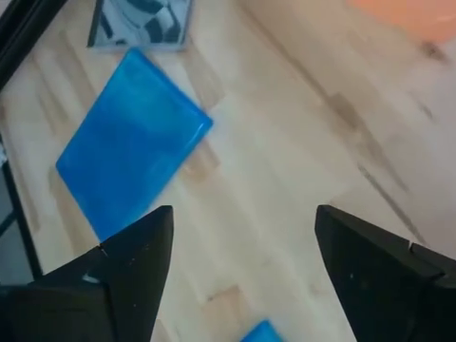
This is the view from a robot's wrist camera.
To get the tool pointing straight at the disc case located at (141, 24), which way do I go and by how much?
10.0 centimetres to the left / 8.8 centimetres up
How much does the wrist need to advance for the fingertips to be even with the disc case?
approx. 27.1 centimetres
